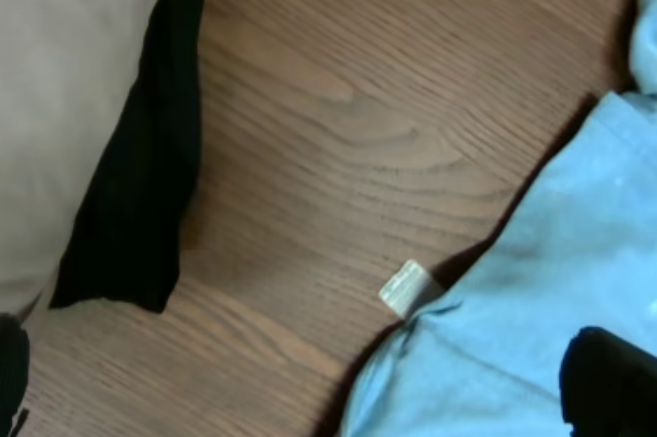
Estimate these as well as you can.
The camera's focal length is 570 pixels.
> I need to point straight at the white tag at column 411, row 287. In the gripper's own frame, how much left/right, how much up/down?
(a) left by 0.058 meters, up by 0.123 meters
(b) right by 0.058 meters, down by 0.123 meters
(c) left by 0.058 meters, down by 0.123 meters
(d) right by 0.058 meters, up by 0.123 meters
b
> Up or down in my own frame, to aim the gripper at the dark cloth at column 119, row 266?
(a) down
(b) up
a
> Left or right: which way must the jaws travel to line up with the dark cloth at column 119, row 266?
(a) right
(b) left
b
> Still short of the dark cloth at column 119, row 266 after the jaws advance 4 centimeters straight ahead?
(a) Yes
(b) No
a
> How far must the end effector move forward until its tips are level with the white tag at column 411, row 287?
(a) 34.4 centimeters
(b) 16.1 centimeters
b
